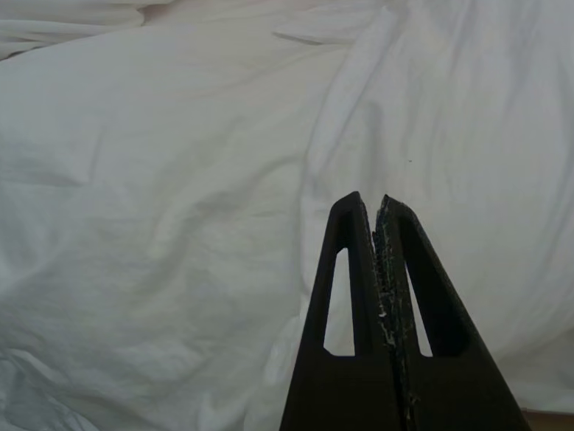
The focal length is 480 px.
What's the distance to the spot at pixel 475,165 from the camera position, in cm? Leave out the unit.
34.0
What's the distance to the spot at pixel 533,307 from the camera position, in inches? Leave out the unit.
12.9
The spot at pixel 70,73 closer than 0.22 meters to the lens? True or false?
False
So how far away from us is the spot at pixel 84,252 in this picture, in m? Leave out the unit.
0.426
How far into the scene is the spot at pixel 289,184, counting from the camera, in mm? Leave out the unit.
408
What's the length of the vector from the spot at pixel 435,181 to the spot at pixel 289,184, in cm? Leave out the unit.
12.5
